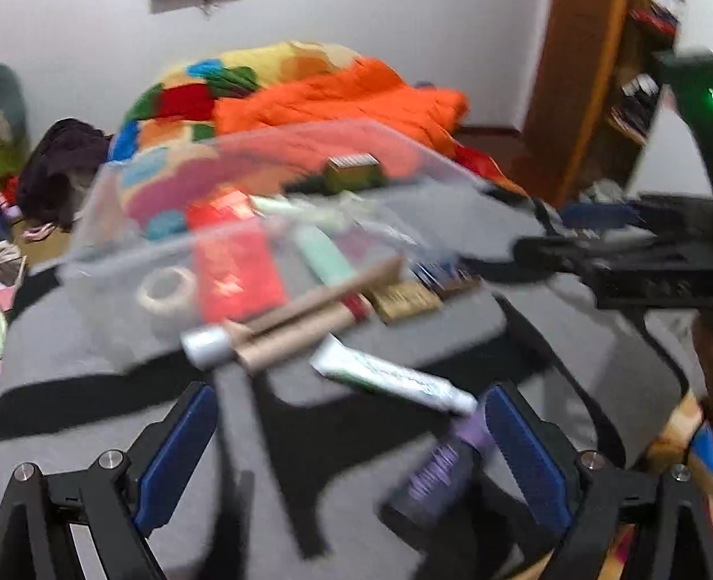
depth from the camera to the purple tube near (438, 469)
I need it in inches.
4.9 inches

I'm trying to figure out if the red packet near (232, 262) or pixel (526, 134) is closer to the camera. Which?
the red packet near (232, 262)

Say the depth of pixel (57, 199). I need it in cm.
66.7 centimetres

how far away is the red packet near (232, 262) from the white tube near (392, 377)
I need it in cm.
10.0 centimetres

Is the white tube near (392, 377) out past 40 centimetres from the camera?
no

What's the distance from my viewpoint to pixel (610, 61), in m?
0.853 metres

